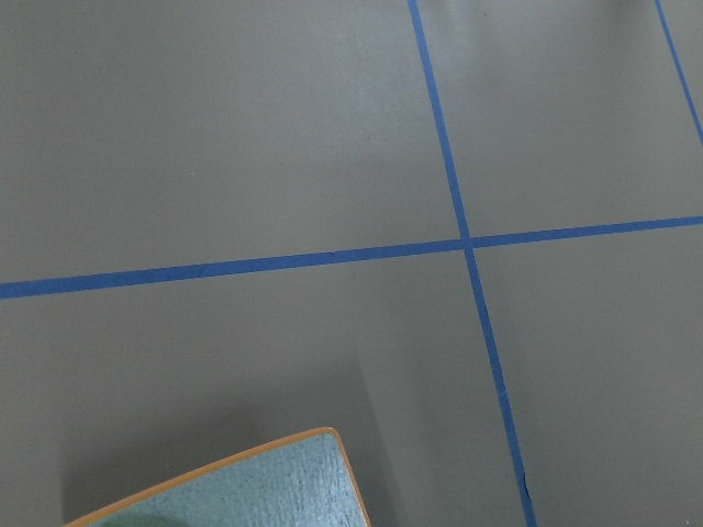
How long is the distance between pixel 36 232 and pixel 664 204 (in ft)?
2.068

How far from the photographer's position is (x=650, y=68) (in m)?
0.644

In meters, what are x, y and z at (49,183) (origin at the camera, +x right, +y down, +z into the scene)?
(-0.208, -0.056, 0.350)

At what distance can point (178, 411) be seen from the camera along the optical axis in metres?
0.349

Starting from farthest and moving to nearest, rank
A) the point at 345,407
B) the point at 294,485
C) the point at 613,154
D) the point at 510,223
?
1. the point at 613,154
2. the point at 510,223
3. the point at 345,407
4. the point at 294,485

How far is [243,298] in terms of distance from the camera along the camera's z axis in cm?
38.3

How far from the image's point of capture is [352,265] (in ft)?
1.391

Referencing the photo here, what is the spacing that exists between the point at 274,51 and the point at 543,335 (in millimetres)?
357

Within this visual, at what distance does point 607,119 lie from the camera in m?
0.590

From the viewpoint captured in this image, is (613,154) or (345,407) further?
(613,154)

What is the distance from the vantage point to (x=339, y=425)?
1.279 ft

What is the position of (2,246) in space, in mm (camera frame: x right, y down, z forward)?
(-227, -12, 331)

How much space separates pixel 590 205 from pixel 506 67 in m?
0.173

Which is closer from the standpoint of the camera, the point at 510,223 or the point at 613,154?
the point at 510,223

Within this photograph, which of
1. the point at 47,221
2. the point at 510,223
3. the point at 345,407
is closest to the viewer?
the point at 47,221

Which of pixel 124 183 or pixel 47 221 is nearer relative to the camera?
pixel 47 221

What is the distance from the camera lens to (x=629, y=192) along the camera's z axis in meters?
0.576

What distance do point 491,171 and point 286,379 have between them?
28.6 cm

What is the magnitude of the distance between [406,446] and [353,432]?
0.048 m

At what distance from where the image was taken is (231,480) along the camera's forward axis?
303 millimetres

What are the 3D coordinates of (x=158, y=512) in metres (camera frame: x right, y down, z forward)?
(-0.108, 0.139, 0.285)

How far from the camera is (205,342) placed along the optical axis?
366 millimetres

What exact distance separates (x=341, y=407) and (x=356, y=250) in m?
0.128
